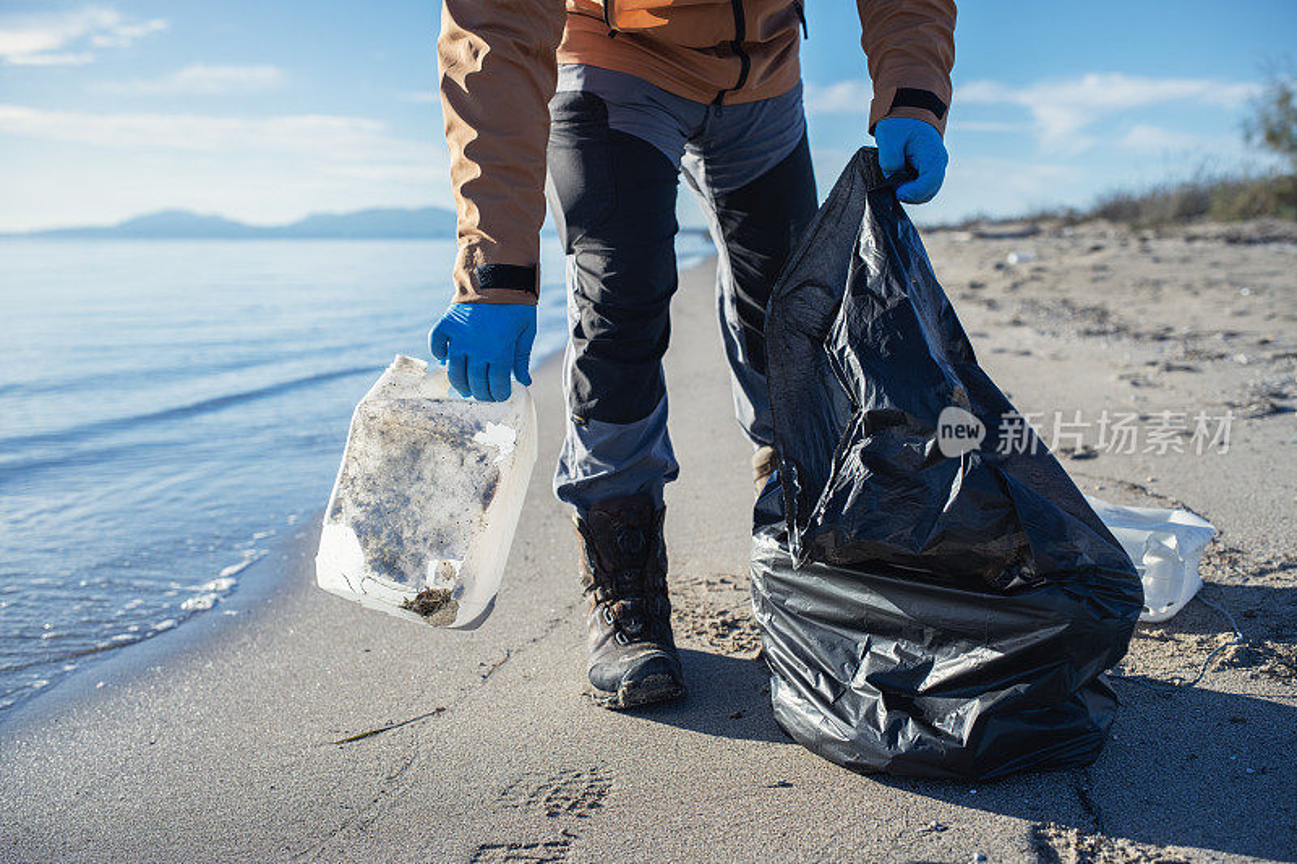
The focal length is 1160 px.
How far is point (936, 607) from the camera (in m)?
1.30
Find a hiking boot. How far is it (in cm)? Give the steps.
Location: (628, 605)
Opposite edges: (618, 498), (637, 705)
Span in the image = sqrt((637 - 618)^2 + (705 - 498)^2) = 208 px
Physical span ≈ 29.0 cm
Depth = focal length * physical span / span in the image = 1160 * 29.0 / 208 = 161.7 cm
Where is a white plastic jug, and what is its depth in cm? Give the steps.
Location: (428, 498)
Opposite edges: (396, 615), (445, 375)
Span in the image = sqrt((445 - 396)^2 + (615 - 375)^2) = 245 px
Physical span ≈ 31.8 cm
Depth = focal length * physical span / span in the image = 1160 * 31.8 / 245 = 150.6 cm
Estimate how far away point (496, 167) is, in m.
1.37
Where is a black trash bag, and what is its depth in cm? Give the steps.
Location: (918, 527)
Opposite edges: (826, 201), (996, 775)
Span in the image = sqrt((996 - 826)^2 + (775 - 201)^2) = 599 px
Physical span ≈ 67.4 cm
Depth = focal length * physical span / span in the image = 1160 * 67.4 / 599 = 130.5 cm
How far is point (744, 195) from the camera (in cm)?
174.1
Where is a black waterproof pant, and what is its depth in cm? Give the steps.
Location: (639, 258)
Opposite edges: (616, 495), (691, 102)
Span in the image = sqrt((691 - 616)^2 + (495 - 102)^2) = 400 px
Physical span ≈ 54.0 cm
Depth = focal length * physical span / span in the image = 1160 * 54.0 / 400 = 156.6 cm
